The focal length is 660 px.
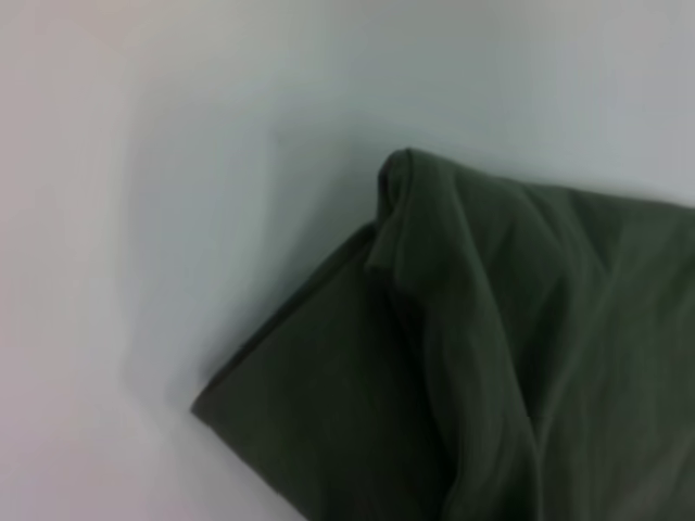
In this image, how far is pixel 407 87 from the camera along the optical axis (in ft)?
0.73

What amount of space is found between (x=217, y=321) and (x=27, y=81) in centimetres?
7.5

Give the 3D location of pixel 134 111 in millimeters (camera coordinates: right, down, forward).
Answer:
(-53, -40, 171)

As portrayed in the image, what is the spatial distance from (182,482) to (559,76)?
0.21 m

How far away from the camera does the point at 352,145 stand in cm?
20.8

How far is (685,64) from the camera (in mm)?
319

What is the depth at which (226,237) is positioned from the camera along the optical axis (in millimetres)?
183

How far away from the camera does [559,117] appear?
264 mm

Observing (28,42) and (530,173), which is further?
(530,173)

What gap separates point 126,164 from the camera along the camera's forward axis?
169 millimetres

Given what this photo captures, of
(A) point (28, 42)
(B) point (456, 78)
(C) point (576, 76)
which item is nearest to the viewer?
(A) point (28, 42)

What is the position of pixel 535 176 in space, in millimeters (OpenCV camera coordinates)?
(75, -34, 256)

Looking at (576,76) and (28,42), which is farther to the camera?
(576,76)

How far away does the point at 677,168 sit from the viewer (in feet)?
1.01

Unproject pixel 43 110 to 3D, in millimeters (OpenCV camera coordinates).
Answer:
(-71, -37, 159)

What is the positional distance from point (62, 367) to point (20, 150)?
0.05 m

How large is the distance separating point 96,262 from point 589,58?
0.22 metres

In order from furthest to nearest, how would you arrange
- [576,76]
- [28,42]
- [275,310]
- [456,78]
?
[576,76] > [456,78] > [275,310] > [28,42]

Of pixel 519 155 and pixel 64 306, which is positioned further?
pixel 519 155

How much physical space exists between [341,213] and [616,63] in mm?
161

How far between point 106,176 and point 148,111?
21 millimetres

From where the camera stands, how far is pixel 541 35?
0.26m

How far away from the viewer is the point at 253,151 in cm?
18.9
